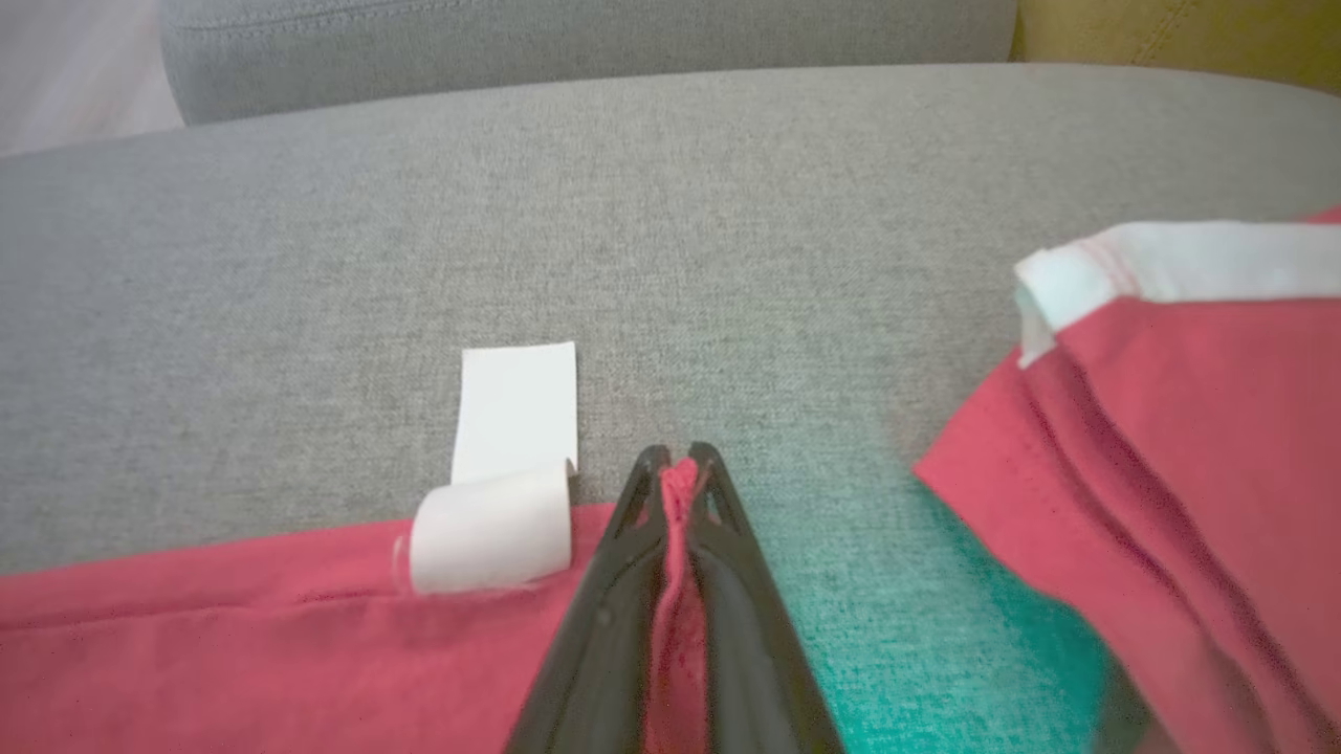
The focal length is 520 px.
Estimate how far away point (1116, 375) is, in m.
0.079
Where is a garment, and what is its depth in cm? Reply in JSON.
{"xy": [1134, 469], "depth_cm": 7.7}
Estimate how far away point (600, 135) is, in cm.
16.6
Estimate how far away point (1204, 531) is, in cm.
6.7
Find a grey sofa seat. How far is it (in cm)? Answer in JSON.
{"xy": [263, 56], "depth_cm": 27.5}
